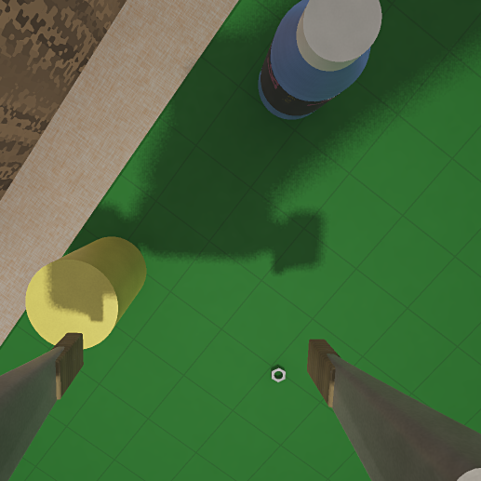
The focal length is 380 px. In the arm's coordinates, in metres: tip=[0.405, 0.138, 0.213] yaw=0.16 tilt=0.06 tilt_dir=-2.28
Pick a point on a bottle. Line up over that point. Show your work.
Bottle: at (317, 54)
Going straight down, the gripper lands at: (204, 280)
Error right in the image ≈ 0.045 m
Error up in the image ≈ 0.119 m
Image right, in the arm's axes = (cos(yaw), sin(yaw)) = (cos(0.16), sin(0.16)) = (0.987, 0.159)
Image up, in the arm's axes = (-sin(yaw), cos(yaw)) = (-0.159, 0.987)
Move = error right × image right + error up × image up = 0.045 × (0.987, 0.159) + 0.119 × (-0.159, 0.987) = (0.025, 0.125) m
Goal = tip + move = (0.405, 0.138) + (0.025, 0.125) = (0.430, 0.263) m
Length of the move = √(0.025² + 0.125²) = 0.127 m
Lined up before the move (within 0.02 m)? 0.127 ≥ 0.02, so no
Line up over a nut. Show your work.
Nut: at (279, 377)
Going straight down, the gripper lands at: (204, 280)
Error right in the image ≈ 0.057 m
Error up in the image ≈ -0.069 m
Image right, in the arm's axes = (cos(yaw), sin(yaw)) = (cos(0.16), sin(0.16)) = (0.987, 0.159)
Image up, in the arm's axes = (-sin(yaw), cos(yaw)) = (-0.159, 0.987)
Move = error right × image right + error up × image up = 0.057 × (0.987, 0.159) + (-0.069) × (-0.159, 0.987) = (0.067, -0.059) m
Goal = tip + move = (0.405, 0.138) + (0.067, -0.059) = (0.472, 0.079) m
Length of the move = √(0.067² + (-0.059)²) = 0.089 m
Lined up before the move (within 0.02 m)? 0.089 ≥ 0.02, so no
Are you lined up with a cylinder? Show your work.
Cylinder: at (86, 290)
Going straight down, the gripper lands at: (204, 280)
Error right in the image ≈ -0.058 m
Error up in the image ≈ 0.013 m, after correcting for the viewing angle (in raw pixels, the point is below the landing spot)
Image right, in the arm's axes = (cos(yaw), sin(yaw)) = (cos(0.16), sin(0.16)) = (0.987, 0.159)
Image up, in the arm's axes = (-sin(yaw), cos(yaw)) = (-0.159, 0.987)
Move = error right × image right + error up × image up = -0.058 × (0.987, 0.159) + 0.013 × (-0.159, 0.987) = (-0.059, 0.004) m
Goal = tip + move = (0.405, 0.138) + (-0.059, 0.004) = (0.346, 0.142) m
Length of the move = √((-0.059)² + 0.004²) = 0.059 m
Lined up (within 0.02 m)? 0.059 ≥ 0.02, so no
